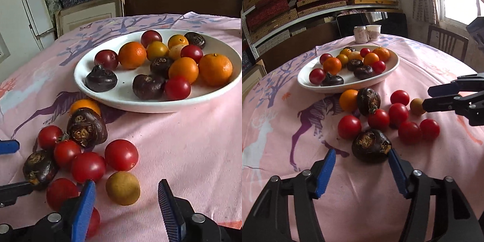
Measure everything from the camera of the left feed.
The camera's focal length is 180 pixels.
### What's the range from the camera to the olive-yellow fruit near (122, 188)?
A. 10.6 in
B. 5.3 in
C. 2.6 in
B

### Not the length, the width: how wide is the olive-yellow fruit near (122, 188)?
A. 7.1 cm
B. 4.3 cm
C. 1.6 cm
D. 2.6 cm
D

